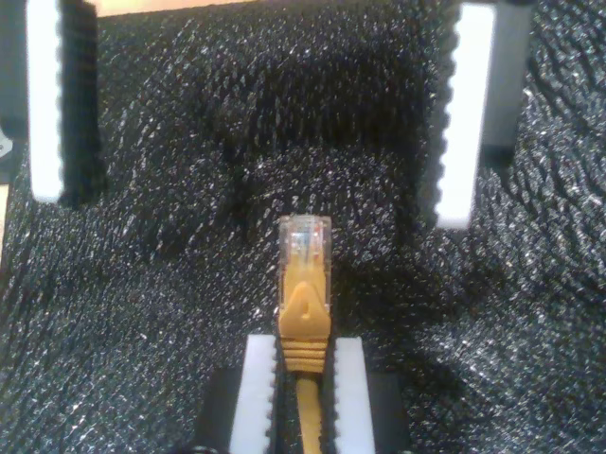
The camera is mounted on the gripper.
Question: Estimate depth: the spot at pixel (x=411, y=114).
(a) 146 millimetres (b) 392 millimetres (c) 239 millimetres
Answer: (b) 392 millimetres

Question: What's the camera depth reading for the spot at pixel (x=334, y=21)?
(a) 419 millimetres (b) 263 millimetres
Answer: (a) 419 millimetres

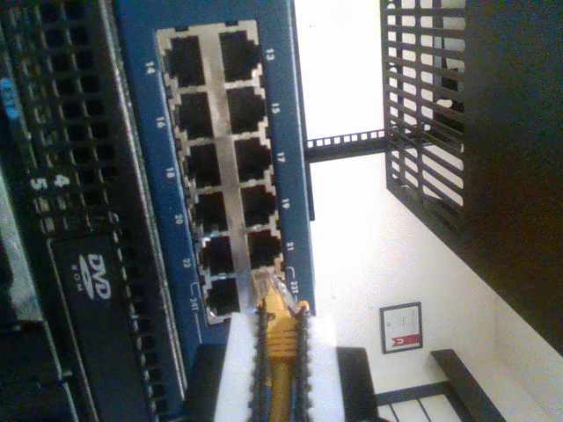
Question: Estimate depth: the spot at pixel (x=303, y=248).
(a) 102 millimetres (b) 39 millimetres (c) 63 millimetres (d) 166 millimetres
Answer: (d) 166 millimetres

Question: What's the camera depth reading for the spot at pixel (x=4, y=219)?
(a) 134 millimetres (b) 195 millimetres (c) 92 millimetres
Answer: (a) 134 millimetres

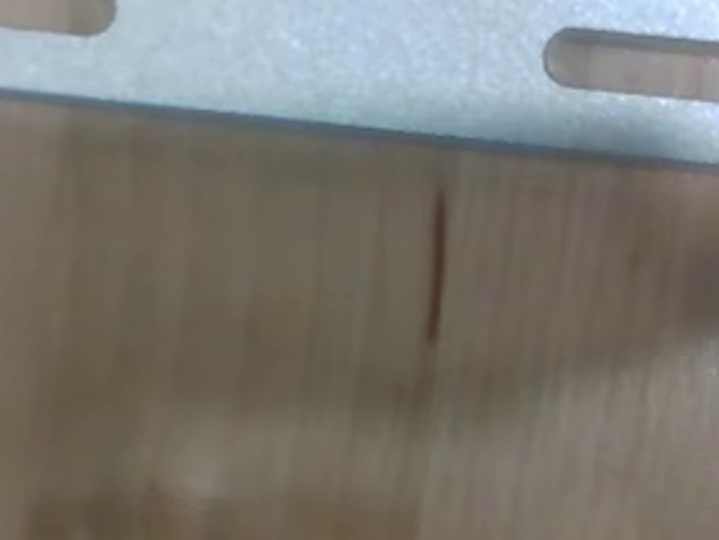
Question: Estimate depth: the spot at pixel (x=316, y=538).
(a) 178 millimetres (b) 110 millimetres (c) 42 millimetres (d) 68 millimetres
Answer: (a) 178 millimetres

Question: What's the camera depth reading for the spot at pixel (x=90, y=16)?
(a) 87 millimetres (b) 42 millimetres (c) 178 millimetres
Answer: (c) 178 millimetres

